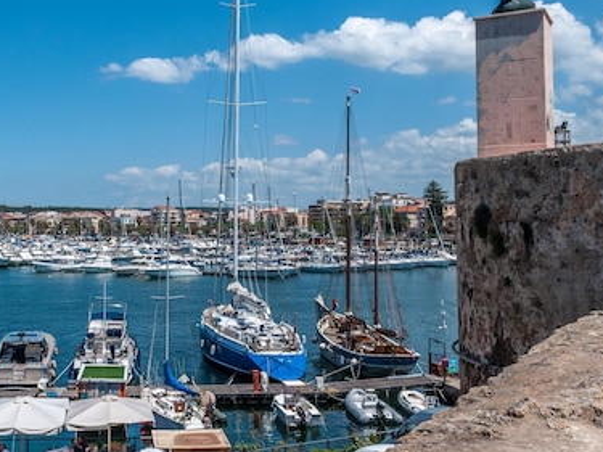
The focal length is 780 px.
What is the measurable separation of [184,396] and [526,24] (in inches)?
645

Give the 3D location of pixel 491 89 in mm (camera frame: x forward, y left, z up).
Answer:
(10568, -2546, 1843)

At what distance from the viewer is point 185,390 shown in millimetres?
26155

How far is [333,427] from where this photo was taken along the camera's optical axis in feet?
85.1

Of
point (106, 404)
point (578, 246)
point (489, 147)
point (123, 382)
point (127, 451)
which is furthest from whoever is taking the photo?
point (123, 382)

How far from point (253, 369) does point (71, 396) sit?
9124 millimetres

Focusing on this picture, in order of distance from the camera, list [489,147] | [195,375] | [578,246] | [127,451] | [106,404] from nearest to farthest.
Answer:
[578,246] → [489,147] → [106,404] → [127,451] → [195,375]

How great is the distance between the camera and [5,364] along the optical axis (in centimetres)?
2954

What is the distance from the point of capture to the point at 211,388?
28.0m

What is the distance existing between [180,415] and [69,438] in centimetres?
353

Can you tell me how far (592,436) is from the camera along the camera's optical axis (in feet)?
12.2

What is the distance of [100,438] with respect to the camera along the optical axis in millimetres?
23646

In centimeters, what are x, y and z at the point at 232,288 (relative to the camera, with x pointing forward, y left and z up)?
(3894, 346, -312)

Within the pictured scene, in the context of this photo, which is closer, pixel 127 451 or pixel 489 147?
pixel 489 147

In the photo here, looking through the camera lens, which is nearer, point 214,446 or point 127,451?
point 214,446

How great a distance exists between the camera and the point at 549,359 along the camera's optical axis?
4.90 meters

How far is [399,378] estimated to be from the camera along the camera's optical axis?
30546mm

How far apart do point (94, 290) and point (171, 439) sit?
63.9 meters

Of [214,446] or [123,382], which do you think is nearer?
[214,446]

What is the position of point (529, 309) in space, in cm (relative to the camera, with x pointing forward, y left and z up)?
(836, -238, -87)

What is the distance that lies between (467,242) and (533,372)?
4.81 metres

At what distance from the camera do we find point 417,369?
33.8 meters

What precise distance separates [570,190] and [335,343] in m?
28.4
